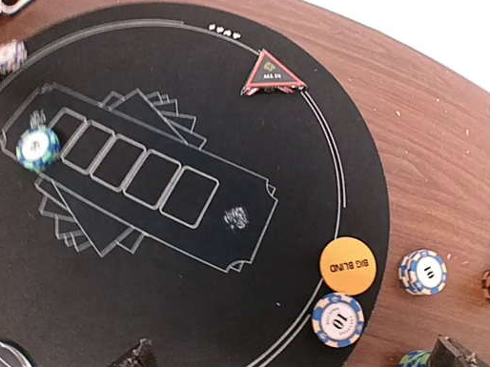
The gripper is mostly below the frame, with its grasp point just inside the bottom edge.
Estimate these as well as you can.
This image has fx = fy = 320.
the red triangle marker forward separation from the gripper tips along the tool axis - 27.3 cm.
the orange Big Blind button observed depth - 25.5 cm.
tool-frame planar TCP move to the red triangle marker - 2.5 cm to the left, 6.9 cm up.
